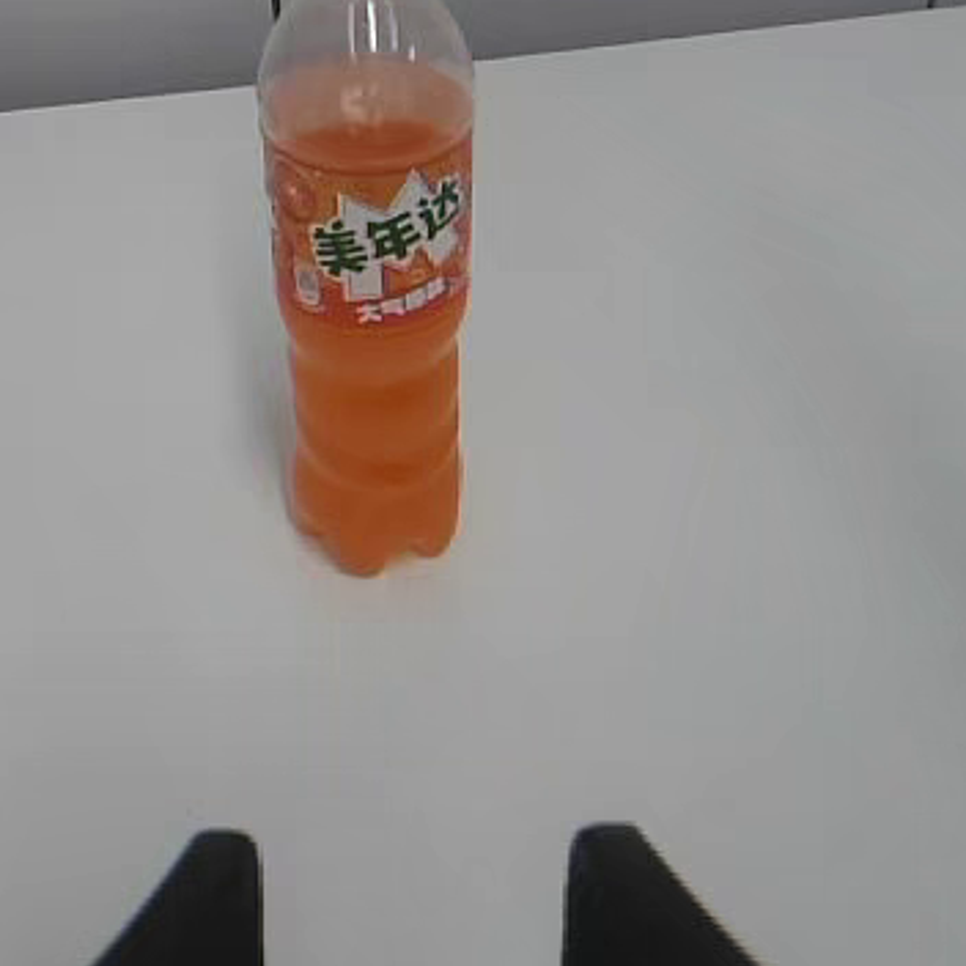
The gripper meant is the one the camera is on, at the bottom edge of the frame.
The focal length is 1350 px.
I want to touch the bottle near (x=369, y=78). How should I move, in my own frame? Answer in centimetres. A rough figure will do.
That's 1 cm left, 6 cm up and 27 cm forward.
In this image, is the orange label near (x=369, y=242) less than 50 cm from the tips of the fingers?
Yes
